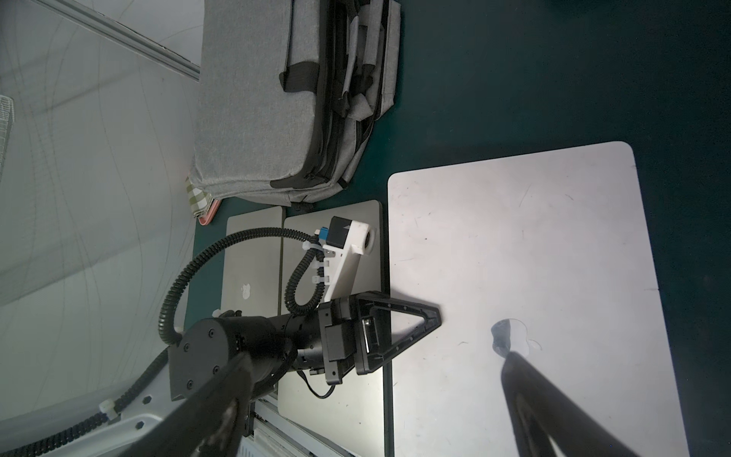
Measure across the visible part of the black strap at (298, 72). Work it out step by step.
True span ≈ 4.0 cm
Edges: (298, 92), (299, 62)
Span in the image = sqrt((299 - 298)^2 + (92 - 62)^2) = 30 px
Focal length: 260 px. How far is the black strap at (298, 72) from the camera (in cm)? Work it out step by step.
Distance from the camera = focal length * true span / span in the image = 260 * 4.0 / 30 = 34.7 cm
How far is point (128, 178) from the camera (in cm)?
66.0
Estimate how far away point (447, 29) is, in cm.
33.6
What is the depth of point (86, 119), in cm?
60.7
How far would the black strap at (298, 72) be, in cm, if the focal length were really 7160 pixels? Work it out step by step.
Distance from the camera = focal length * true span / span in the image = 7160 * 4.0 / 30 = 954.7 cm
